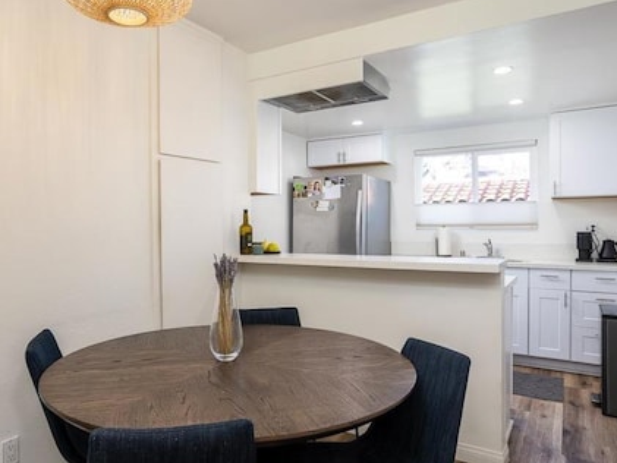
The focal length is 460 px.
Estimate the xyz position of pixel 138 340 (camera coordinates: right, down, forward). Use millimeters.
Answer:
(-705, 451, 1819)

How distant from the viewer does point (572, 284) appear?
400 centimetres

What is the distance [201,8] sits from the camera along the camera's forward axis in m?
2.55

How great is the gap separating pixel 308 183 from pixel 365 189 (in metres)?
0.59

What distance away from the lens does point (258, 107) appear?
3.26m

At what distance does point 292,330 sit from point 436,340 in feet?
3.09

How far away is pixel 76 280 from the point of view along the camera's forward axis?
2068 mm

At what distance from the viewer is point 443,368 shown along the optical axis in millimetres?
1555

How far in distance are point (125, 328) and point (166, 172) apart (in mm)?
888

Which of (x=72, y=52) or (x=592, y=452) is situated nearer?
(x=72, y=52)

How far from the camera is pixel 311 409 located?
1.18 meters

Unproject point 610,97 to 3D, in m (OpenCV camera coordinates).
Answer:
(2.44, -1.09, 3.96)

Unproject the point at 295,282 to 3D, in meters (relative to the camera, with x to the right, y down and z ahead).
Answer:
(-0.10, 0.34, 3.02)

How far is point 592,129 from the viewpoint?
165 inches

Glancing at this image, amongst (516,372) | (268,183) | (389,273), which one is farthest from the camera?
(516,372)

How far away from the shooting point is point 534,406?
10.7 ft

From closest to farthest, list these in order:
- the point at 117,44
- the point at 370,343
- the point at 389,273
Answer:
the point at 370,343 < the point at 117,44 < the point at 389,273

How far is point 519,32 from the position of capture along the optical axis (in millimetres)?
2591

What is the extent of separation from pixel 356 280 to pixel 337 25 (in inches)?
61.8

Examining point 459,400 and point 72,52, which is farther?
point 72,52

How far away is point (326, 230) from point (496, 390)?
2.33m

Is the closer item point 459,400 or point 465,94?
point 459,400

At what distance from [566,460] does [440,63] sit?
2378 millimetres
